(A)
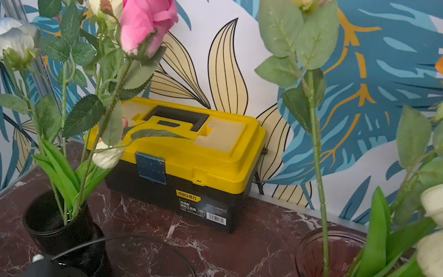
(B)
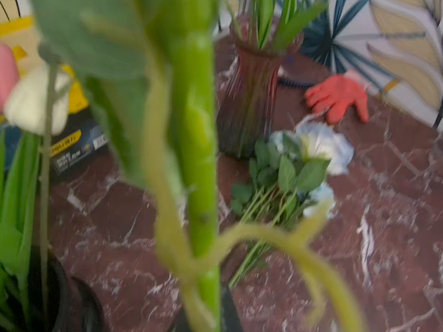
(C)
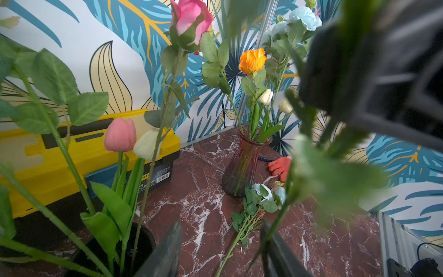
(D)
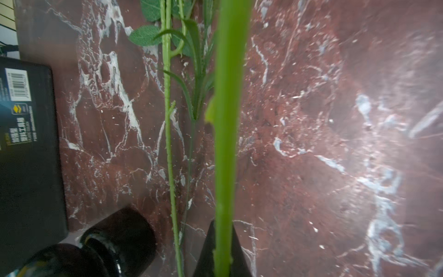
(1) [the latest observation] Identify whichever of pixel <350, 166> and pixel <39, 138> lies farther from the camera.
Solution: Pixel <39, 138> sits farther back.
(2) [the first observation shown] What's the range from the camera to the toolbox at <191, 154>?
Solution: About 47.9 cm from the camera.
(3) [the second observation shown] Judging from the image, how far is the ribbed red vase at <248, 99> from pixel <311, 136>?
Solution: It's about 10.9 cm.
